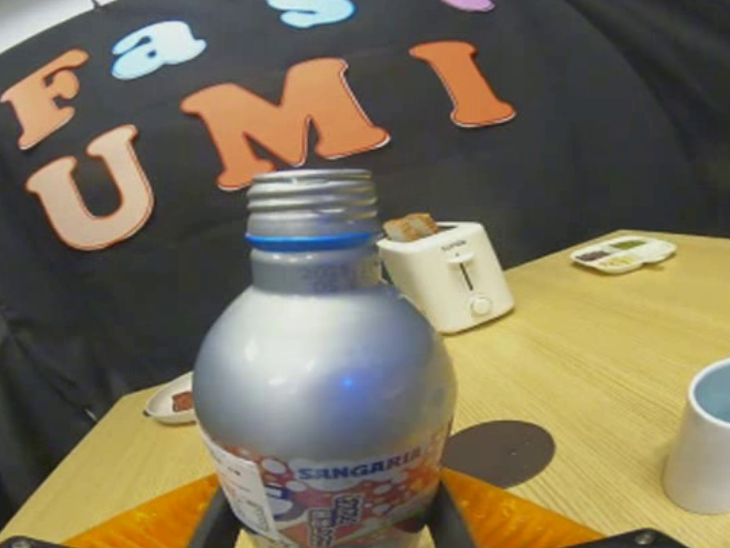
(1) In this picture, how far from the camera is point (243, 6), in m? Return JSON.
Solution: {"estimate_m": 0.641}
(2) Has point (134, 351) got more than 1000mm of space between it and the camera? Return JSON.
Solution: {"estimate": false}
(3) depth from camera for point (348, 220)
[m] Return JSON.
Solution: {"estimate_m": 0.087}
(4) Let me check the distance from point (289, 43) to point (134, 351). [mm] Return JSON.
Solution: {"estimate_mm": 716}
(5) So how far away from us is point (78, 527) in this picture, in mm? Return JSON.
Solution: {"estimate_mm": 282}
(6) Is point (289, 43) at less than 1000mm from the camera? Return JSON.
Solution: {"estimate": true}
